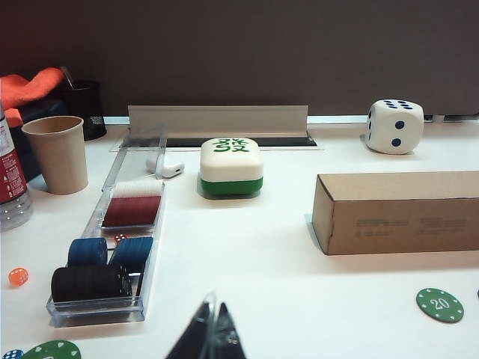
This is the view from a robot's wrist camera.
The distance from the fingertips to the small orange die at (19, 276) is thirty-one centimetres.
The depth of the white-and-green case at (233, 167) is forty-four centimetres.
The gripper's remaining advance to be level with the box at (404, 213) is twenty-three centimetres.
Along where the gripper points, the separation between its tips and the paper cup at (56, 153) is thirty-four centimetres.
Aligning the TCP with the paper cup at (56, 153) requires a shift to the left.
